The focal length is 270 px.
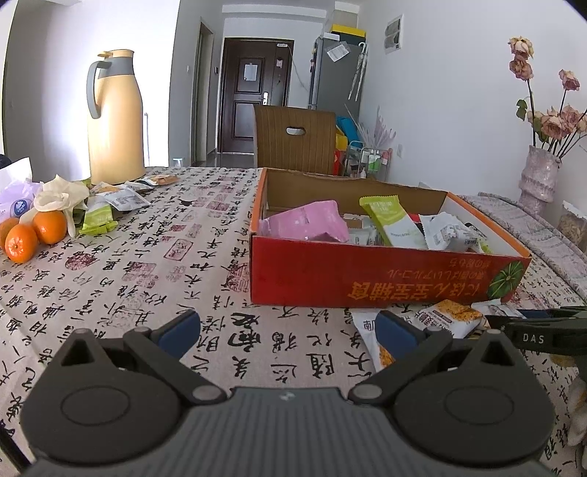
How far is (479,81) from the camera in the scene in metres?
0.876

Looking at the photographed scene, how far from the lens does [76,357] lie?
0.217 feet

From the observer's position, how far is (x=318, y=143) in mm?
1179

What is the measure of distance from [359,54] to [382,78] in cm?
68.2

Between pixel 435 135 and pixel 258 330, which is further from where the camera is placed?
pixel 435 135

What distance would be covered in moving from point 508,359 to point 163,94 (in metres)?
2.877

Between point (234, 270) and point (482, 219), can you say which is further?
point (482, 219)

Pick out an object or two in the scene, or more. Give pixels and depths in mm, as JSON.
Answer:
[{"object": "yellow thermos", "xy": [116, 117], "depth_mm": 444}, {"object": "red cardboard box", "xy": [385, 283], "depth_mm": 229}, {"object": "brown chair", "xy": [297, 136], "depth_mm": 1144}]

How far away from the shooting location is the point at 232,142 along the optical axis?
4.410m

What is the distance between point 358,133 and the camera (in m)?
2.432

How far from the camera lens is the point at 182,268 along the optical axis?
27.6cm

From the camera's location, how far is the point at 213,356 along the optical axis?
7.26 inches

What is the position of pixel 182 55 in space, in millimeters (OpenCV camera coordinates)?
(-1117, -2009, 2221)

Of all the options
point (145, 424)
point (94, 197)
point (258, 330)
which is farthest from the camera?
point (94, 197)

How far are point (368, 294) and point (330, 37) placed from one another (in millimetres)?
3144

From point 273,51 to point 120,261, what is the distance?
4.742 meters

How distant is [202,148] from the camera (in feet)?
11.816

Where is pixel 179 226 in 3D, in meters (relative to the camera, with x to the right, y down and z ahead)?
(-0.152, -0.027, 0.360)
